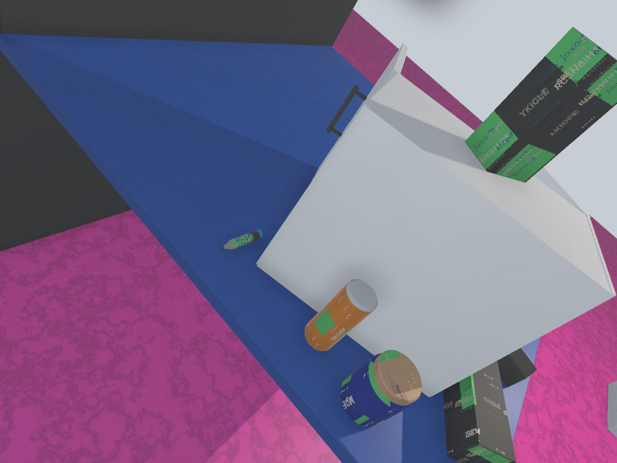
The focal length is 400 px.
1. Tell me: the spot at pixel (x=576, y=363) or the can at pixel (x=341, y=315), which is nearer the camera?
the can at pixel (x=341, y=315)
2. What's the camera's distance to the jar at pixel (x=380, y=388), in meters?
around 0.533 m
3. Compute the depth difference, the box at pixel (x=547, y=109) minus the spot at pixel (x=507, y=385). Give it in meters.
around -0.322 m
